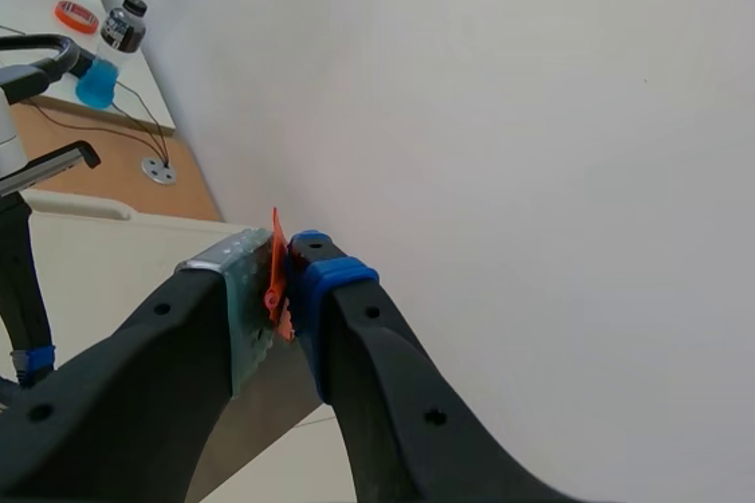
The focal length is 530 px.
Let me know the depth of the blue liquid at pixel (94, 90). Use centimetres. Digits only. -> 99.6
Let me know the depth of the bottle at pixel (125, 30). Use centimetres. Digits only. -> 92.2
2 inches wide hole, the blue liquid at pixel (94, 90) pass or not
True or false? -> False.
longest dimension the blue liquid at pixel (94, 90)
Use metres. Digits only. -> 0.089
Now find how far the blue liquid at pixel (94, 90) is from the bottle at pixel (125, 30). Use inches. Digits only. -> 5.7
